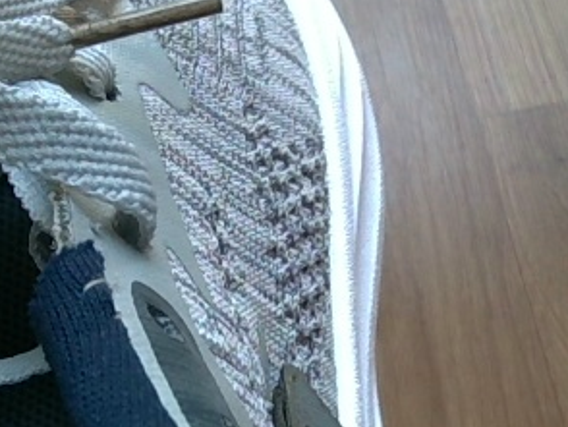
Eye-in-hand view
Pixel 505,416 — depth in inches? Reply in plain English.
Answer: Approximately 19.4 inches.
Pixel 97,306 — depth in inches? Reply in plain English.
Answer: Approximately 2.9 inches.
Pixel 47,136 — depth in inches? Reply in plain English.
Answer: Approximately 3.3 inches.
Pixel 292,2 — depth in inches? Reply in plain English.
Answer: Approximately 5.9 inches.
Pixel 234,70 — depth in inches? Reply in plain English.
Answer: Approximately 5.4 inches.
Pixel 279,93 — depth in inches? Reply in plain English.
Answer: Approximately 5.5 inches.
